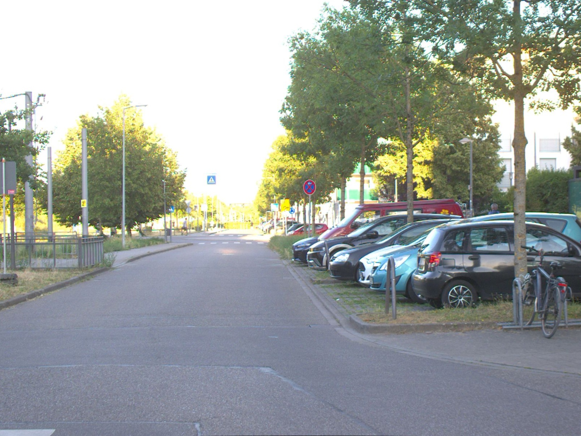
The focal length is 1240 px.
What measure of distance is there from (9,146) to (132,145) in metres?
45.7

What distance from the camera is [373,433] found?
9.30m

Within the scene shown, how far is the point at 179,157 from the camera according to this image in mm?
77845

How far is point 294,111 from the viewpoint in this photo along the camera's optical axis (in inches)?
2006

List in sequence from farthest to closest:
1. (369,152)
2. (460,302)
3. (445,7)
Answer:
1. (369,152)
2. (460,302)
3. (445,7)

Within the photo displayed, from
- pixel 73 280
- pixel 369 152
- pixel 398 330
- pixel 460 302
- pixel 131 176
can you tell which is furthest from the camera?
pixel 131 176

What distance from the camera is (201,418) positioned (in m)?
9.90

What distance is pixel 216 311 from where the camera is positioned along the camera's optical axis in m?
21.7

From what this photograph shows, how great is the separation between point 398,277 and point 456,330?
545cm

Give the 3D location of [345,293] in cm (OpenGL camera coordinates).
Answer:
(117, -160, -2673)

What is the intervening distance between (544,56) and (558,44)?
27 cm

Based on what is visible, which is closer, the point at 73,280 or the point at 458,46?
the point at 458,46

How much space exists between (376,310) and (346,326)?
2787mm

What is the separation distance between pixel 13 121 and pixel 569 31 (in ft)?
58.4

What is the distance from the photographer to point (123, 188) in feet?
250

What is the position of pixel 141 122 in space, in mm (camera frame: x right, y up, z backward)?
(-9277, 5901, -77451)

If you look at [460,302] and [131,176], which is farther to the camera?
[131,176]

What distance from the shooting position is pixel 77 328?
62.0ft

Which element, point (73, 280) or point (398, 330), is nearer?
point (398, 330)

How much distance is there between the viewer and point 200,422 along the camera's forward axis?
31.7 ft

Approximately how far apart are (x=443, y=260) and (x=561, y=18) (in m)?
4.97

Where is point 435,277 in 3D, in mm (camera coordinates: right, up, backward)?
(2388, -981, -20535)

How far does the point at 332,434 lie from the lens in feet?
30.4
